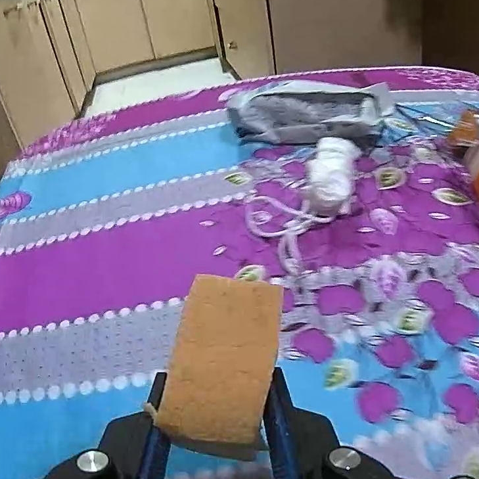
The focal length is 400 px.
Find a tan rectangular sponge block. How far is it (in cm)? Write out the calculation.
Position in the image: (225, 351)
Edges: (172, 353), (271, 375)
Apparent size = sqrt((271 - 172)^2 + (375 - 353)^2) = 101 px
True size: about 2.5 cm
Distance from the camera = focal length * true size / apparent size = 400 * 2.5 / 101 = 9.9 cm
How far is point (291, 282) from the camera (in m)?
0.21
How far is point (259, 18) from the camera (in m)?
1.02
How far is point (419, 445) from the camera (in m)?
0.14
